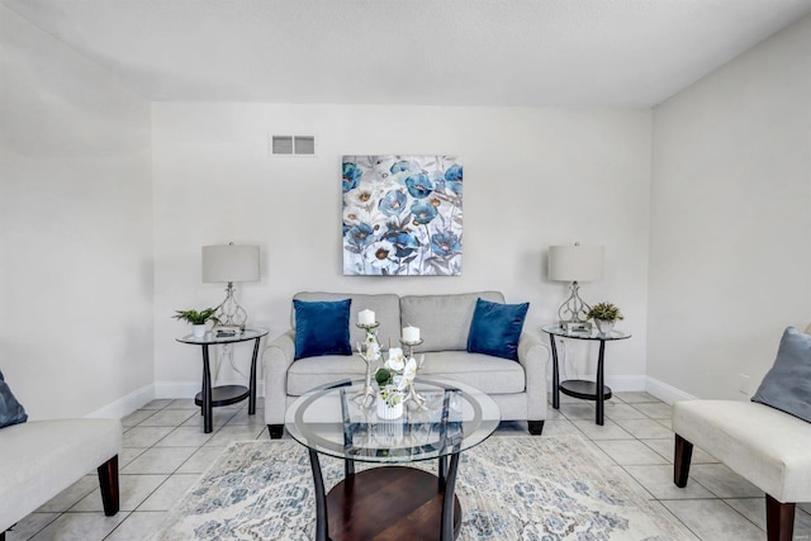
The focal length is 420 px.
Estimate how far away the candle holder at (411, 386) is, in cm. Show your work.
Endpoints: (410, 340), (415, 409)
Real span ≈ 33.4 cm
Span in the image = √((415 - 410)² + (409 - 340)²) = 69 px
Distance from the camera = focal length · real span / span in the image = 420 · 33.4 / 69 = 203.3 cm
